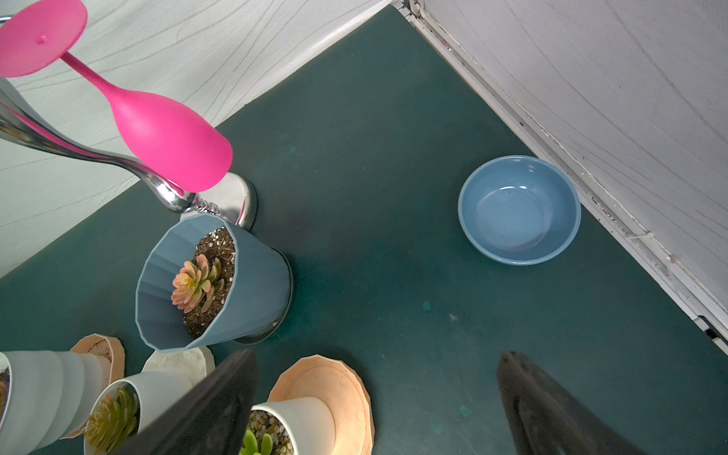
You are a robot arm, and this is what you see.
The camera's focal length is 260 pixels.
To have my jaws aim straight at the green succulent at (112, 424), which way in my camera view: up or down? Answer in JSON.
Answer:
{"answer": "down"}
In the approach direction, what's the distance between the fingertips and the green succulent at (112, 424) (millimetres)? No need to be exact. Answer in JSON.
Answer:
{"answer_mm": 104}
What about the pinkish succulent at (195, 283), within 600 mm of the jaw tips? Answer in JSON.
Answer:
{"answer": true}
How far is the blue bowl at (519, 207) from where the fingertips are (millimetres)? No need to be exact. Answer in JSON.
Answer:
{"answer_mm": 291}
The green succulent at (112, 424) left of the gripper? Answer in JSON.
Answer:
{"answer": true}
